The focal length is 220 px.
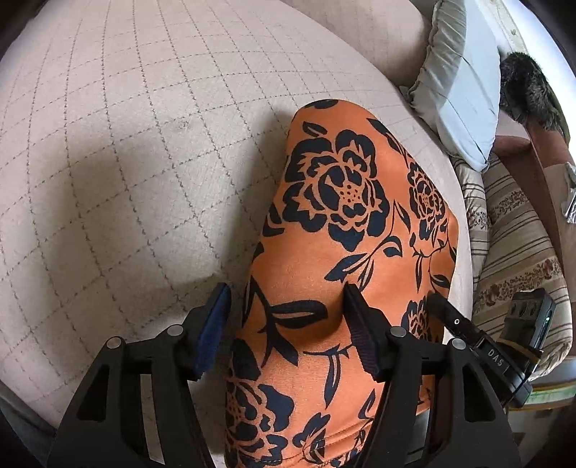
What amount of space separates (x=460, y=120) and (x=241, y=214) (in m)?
0.585

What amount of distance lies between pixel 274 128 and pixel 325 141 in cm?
6.5

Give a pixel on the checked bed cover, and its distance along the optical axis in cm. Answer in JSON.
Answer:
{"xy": [126, 144], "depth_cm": 11.5}

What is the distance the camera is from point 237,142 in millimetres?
161

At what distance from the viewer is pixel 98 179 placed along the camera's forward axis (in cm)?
10.2

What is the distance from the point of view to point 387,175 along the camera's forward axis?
16.2 cm

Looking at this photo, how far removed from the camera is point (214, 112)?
0.154 m

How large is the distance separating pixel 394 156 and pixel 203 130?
158 mm

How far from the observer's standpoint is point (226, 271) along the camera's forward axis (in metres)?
0.141

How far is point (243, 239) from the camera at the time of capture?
15.1 cm

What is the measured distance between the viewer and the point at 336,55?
0.296m

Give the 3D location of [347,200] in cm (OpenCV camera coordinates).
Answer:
(3.9, -2.3, 13.5)

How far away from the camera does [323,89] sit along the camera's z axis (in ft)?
0.774

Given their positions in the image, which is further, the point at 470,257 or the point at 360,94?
the point at 470,257

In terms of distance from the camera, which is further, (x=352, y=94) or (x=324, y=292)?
(x=352, y=94)

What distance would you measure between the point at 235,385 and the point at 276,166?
159mm

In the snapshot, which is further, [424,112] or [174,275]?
[424,112]

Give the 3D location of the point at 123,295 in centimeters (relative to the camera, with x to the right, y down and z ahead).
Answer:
(-9.6, 3.5, 10.3)
